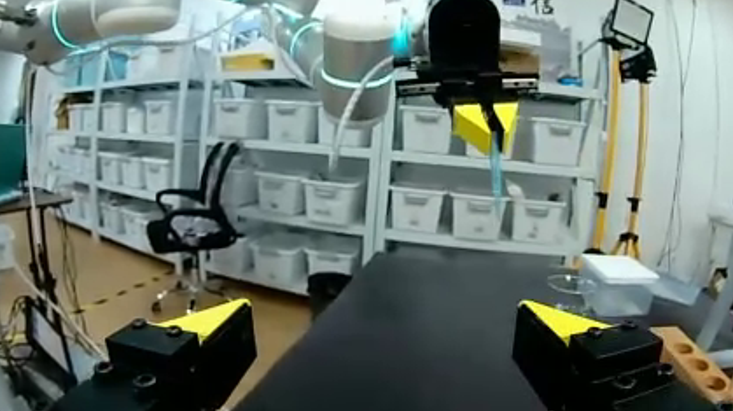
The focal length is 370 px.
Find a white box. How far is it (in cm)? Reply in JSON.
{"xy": [417, 205], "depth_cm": 189.8}
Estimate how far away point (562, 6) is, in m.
2.15
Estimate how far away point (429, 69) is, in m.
0.33
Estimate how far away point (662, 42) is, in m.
1.99
